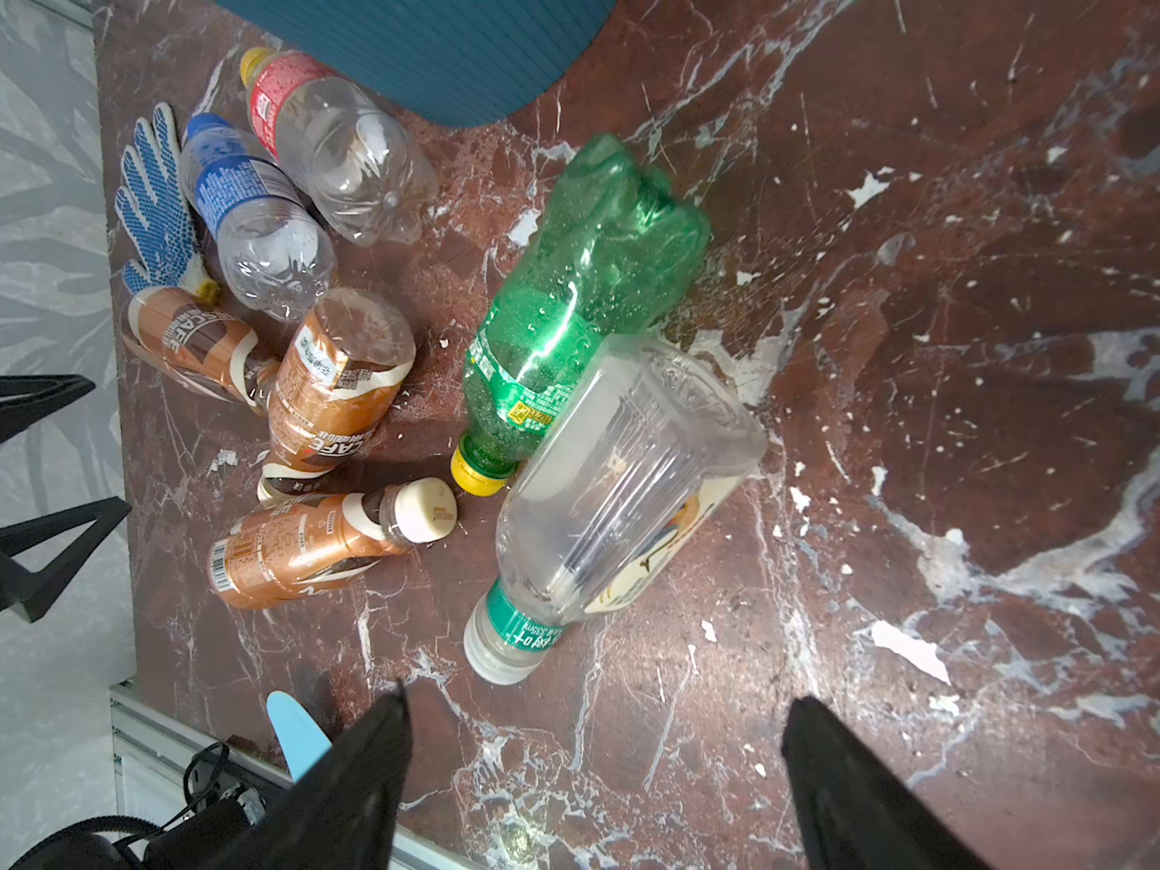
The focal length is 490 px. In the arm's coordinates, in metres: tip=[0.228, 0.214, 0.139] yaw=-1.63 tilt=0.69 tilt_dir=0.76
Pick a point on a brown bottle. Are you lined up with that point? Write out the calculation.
Brown bottle: at (307, 545)
Going straight down, the gripper lands at: (746, 560)
Gap right in the image: about -0.228 m
Gap up in the image: about -0.008 m (measured in the arm's xy plane; from this camera angle, the point appears above the landing spot)
Image right, in the arm's axes = (cos(yaw), sin(yaw)) = (cos(-1.63), sin(-1.63)) = (-0.059, -0.998)
Image up, in the arm's axes = (-sin(yaw), cos(yaw)) = (0.998, -0.059)
Move = gap right * image right + gap up * image up = -0.228 * (-0.059, -0.998) + (-0.008) * (0.998, -0.059) = (0.005, 0.228) m
Target = tip + move = (0.228, 0.214) + (0.005, 0.228) = (0.233, 0.442) m
Distance to move = sqrt(0.005^2 + 0.228^2) = 0.228 m
Lined up (within 0.02 m)? 0.228 >= 0.02, so no
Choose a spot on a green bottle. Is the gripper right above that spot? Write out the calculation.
Green bottle: at (606, 270)
Going straight down, the gripper lands at: (746, 560)
Gap right in the image: about -0.032 m
Gap up in the image: about 0.103 m
Image right, in the arm's axes = (cos(yaw), sin(yaw)) = (cos(-1.63), sin(-1.63)) = (-0.059, -0.998)
Image up, in the arm's axes = (-sin(yaw), cos(yaw)) = (0.998, -0.059)
Move = gap right * image right + gap up * image up = -0.032 * (-0.059, -0.998) + 0.103 * (0.998, -0.059) = (0.105, 0.026) m
Target = tip + move = (0.228, 0.214) + (0.105, 0.026) = (0.333, 0.240) m
Distance to move = sqrt(0.105^2 + 0.026^2) = 0.108 m
Lined up (within 0.02 m)? 0.108 >= 0.02, so no
